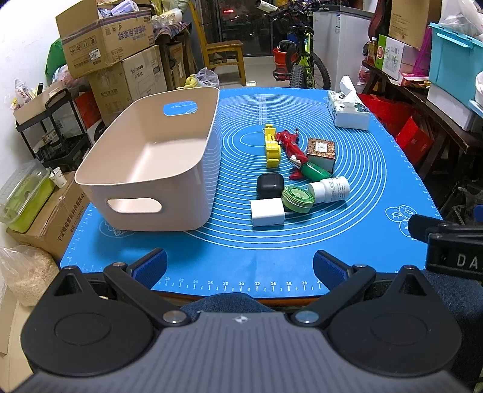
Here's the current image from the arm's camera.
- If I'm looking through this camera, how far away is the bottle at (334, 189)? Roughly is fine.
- 32cm
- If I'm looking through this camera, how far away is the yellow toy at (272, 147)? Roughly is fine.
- 38cm
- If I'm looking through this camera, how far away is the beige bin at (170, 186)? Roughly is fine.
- 24cm
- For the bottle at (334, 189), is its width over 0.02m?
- yes
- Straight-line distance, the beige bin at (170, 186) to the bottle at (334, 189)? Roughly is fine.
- 23cm
